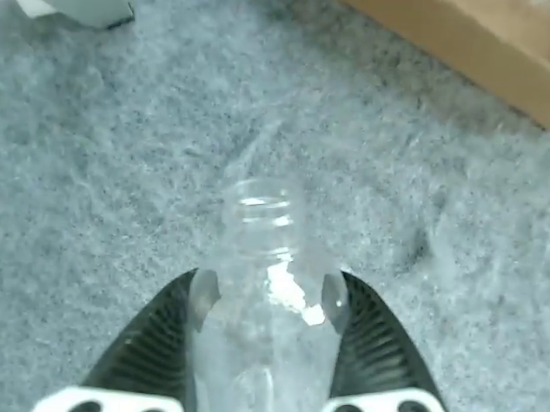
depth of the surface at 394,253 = 18cm
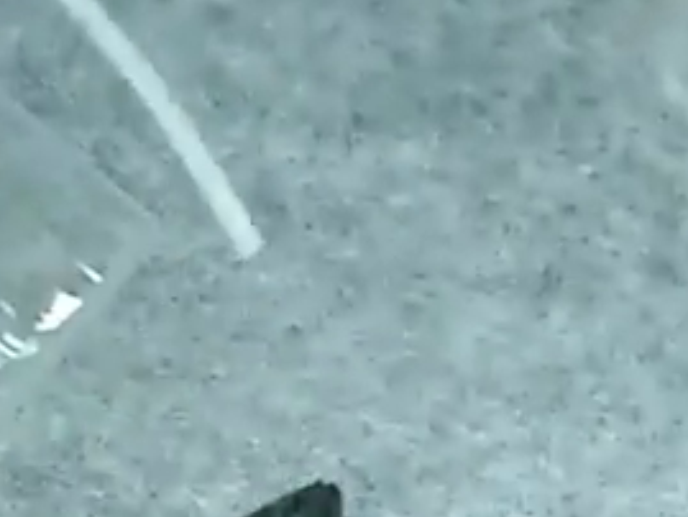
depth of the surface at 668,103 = 15cm
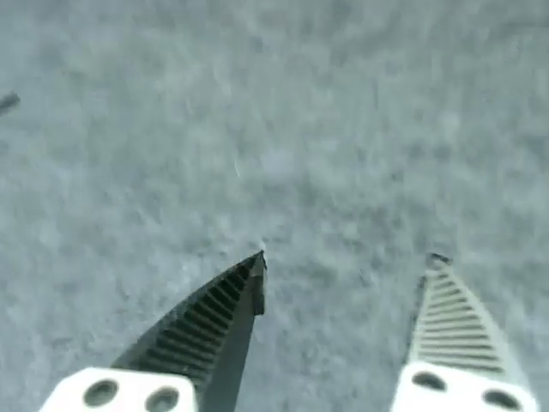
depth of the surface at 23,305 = 16cm
